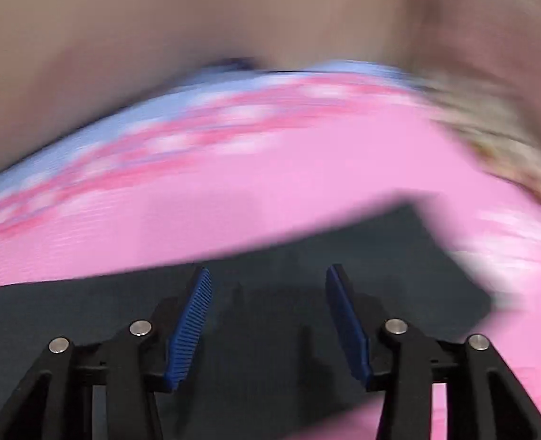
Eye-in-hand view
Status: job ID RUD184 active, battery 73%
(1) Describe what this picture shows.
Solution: A blurry view of a dark piece of fabric spread on a pink surface with a patterned edge, with two blue-padded gripper fingers in the foreground.
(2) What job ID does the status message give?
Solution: RUD184
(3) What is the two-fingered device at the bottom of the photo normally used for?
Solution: Grasping and holding objects
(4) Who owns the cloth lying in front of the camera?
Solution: I can't tell from the photo who owns it.
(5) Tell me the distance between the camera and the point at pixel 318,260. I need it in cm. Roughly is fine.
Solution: About 17 cm.
